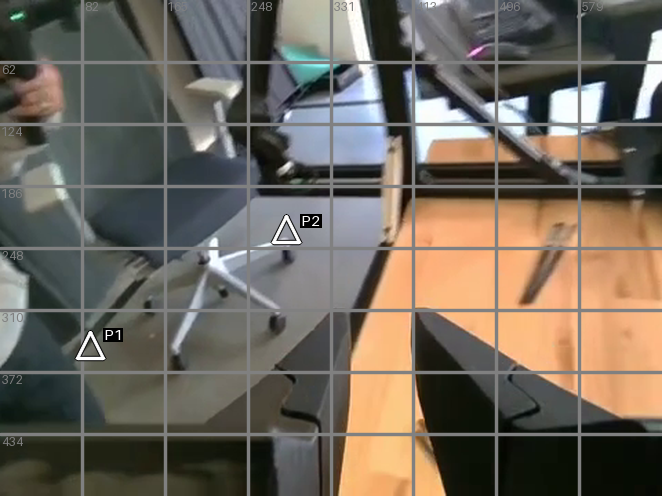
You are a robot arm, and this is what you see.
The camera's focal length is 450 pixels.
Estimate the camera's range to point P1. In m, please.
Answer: 1.86 meters
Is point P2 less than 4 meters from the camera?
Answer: yes
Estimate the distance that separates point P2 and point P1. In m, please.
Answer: 0.97 meters
